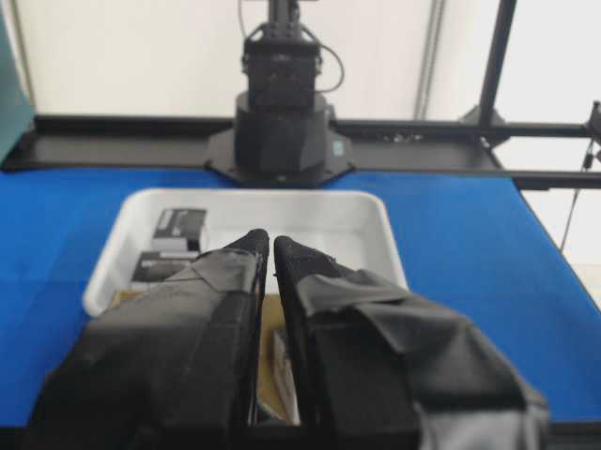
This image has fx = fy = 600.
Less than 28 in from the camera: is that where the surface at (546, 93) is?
no
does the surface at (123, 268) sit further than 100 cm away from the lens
no
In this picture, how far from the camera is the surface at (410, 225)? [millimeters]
661 mm
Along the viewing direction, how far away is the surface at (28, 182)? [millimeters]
727 mm
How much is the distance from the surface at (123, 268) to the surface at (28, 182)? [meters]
0.248 m
